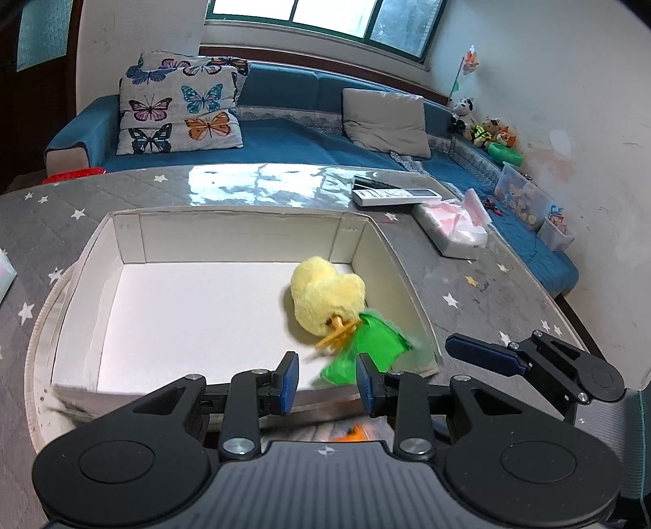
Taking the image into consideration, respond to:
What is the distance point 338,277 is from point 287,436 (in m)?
0.14

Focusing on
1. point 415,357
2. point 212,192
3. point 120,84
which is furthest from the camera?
point 120,84

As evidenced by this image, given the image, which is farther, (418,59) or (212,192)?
(418,59)

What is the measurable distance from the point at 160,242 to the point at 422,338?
0.27 metres

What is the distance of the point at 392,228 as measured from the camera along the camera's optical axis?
46.0 centimetres

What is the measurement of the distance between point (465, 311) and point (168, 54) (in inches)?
67.69

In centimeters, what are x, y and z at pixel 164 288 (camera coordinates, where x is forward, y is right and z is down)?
(27.3, -16.5, 0.2)

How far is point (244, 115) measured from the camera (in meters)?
1.50

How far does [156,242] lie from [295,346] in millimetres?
178

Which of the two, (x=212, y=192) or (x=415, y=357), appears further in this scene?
(x=212, y=192)

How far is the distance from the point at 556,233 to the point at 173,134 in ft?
6.85

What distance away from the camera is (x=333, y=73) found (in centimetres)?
164.2

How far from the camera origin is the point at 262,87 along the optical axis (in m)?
1.42

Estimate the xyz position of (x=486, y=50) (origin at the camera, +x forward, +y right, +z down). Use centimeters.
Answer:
(164.2, 129.0, -192.7)

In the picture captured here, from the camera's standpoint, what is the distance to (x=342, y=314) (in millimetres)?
245

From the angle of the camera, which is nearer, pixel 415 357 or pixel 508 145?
pixel 415 357

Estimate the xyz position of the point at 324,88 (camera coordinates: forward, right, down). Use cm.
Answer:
(157.3, -2.0, -121.7)

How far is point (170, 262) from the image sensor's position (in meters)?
0.30

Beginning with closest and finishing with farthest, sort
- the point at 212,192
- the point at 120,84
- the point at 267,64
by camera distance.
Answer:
the point at 212,192 < the point at 120,84 < the point at 267,64

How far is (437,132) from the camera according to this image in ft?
6.55

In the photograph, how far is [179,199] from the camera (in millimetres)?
381

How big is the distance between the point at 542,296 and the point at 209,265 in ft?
1.80

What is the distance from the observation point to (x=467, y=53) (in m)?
1.68
